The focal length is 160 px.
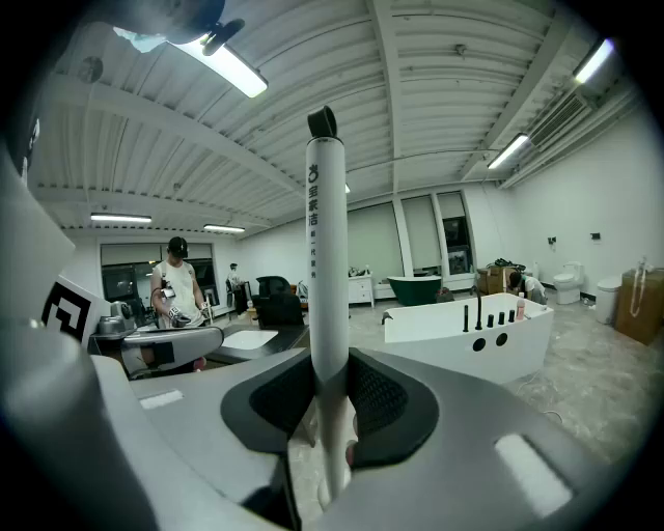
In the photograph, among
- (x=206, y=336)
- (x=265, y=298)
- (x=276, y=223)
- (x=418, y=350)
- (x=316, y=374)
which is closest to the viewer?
(x=316, y=374)

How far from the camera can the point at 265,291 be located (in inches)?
44.00

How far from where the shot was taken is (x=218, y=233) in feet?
14.89

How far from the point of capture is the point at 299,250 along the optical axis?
4506 millimetres

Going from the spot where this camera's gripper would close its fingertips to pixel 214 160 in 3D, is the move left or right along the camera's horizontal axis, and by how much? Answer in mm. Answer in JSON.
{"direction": "left", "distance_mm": 1585}

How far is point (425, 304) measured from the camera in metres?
2.95

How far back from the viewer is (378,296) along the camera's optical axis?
3857 mm

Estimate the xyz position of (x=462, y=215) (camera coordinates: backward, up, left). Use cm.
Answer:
(-310.0, 131.7, -322.7)

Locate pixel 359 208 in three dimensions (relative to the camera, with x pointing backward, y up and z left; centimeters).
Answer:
(-397.1, 158.0, -73.0)

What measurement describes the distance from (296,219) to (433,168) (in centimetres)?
374.4

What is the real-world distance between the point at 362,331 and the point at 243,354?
78.14 inches

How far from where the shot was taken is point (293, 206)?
12.670 feet

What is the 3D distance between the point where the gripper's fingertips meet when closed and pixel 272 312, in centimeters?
113.1

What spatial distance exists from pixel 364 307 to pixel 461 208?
3.46 meters

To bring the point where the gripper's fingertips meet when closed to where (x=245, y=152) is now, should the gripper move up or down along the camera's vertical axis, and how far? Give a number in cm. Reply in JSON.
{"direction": "up", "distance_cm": 152.6}

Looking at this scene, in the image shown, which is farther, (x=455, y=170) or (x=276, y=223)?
(x=276, y=223)

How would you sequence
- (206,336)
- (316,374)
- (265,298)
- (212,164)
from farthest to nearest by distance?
(212,164)
(265,298)
(206,336)
(316,374)

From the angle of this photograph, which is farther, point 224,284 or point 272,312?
point 224,284

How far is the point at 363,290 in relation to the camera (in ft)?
11.49

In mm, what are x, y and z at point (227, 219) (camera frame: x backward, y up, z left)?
(-3257, 1177, 2512)

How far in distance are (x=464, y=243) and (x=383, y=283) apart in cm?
233.1

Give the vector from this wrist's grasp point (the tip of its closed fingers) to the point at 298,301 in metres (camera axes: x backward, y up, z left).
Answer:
(-0.966, -0.181, 0.232)

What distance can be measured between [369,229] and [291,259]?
2445 mm

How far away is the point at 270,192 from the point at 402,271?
3.54m

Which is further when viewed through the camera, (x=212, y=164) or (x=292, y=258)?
(x=292, y=258)

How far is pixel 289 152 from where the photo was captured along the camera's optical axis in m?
1.88

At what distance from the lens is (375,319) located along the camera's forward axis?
8.933 ft
